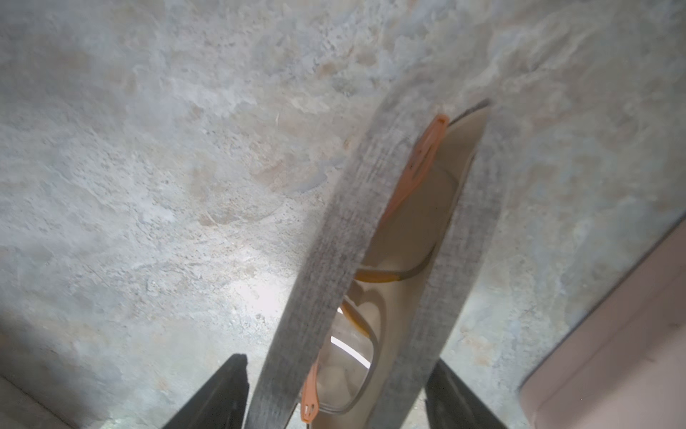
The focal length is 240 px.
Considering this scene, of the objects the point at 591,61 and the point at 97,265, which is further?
the point at 97,265

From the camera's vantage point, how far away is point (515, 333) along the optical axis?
0.428ft

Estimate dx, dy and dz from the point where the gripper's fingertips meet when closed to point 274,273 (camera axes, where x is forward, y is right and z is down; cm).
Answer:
(4.5, -3.5, -2.4)

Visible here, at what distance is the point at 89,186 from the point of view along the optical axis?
141 mm

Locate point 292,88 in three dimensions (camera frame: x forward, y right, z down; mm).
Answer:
(119, -20, -63)

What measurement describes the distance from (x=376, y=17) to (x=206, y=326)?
7.24 inches

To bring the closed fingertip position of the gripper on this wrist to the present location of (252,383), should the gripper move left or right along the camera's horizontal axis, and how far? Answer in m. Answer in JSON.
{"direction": "left", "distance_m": 0.053}

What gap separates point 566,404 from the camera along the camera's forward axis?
111mm

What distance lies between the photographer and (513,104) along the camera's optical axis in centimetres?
11.0

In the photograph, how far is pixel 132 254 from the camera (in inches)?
5.83

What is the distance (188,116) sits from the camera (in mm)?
127

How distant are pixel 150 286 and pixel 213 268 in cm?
4.5

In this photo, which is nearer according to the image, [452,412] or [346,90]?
[452,412]

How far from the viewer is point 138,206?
0.463 feet

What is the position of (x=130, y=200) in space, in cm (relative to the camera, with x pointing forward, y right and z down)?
(14.1, -11.9, -1.3)

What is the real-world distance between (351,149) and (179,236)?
110 mm

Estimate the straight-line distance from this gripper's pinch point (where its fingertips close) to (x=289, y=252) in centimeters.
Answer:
6.0

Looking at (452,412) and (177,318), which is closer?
(452,412)

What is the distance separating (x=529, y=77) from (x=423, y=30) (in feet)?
0.167

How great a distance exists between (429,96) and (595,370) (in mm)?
137

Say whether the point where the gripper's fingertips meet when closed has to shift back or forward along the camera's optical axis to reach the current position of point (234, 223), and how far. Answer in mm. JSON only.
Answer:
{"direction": "forward", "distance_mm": 41}

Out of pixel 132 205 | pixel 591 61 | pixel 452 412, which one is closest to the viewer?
pixel 452 412

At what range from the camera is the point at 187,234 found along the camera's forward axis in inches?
5.56

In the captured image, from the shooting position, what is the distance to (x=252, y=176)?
130mm

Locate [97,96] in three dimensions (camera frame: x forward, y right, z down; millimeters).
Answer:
(129, -128, -65)

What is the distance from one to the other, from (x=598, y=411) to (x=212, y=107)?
22.3 centimetres

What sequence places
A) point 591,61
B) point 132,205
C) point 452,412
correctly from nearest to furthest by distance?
point 452,412 → point 591,61 → point 132,205
